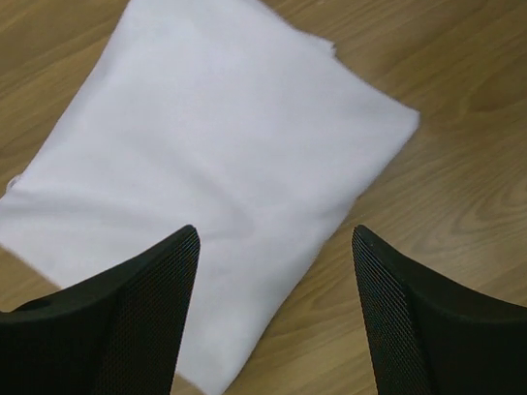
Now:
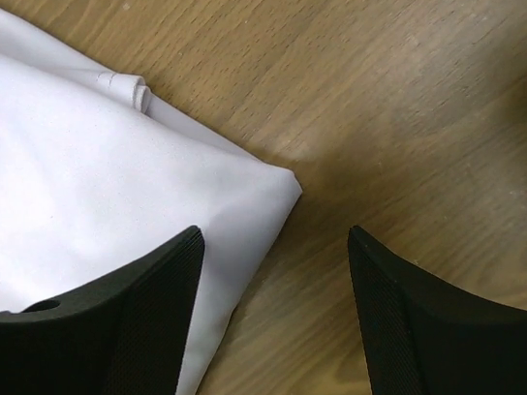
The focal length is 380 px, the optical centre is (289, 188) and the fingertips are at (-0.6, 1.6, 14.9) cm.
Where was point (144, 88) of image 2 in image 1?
[336, 49]
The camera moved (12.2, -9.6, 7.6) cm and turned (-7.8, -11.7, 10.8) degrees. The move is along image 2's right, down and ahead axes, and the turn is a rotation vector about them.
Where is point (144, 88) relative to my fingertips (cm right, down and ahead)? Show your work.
Same point in image 1: (336, 49)
Lens distortion: small
With the camera's turn undone = (336, 49) rotated by (7.8, 11.7, -10.8) degrees = (388, -35)
Shift in x = 388 - 144 = 244 px
Pixels from centre = 388 - 289 = 99 px
Depth = (focal length · move right - pixels from centre · move ahead) / shift = (380 · 12.2 - 99 · 7.6) / 244 = (4636 - 752.4) / 244 = 3883.6 / 244 = 15.9 cm
Right of the camera = (x - centre x) · depth / focal length = (144 - 289) · 15.9 / 380 = -6.1 cm
Down from the camera = (y - centre y) · depth / focal length = (88 - 188) · 15.9 / 380 = -4.2 cm
From the fingertips = (right, down, depth) - fingertips = (-6.1, -4.2, 15.9) - (-0.6, 1.6, 14.9) = (-5.5, -5.8, 1.0) cm
Is that point where the fingertips would close? no
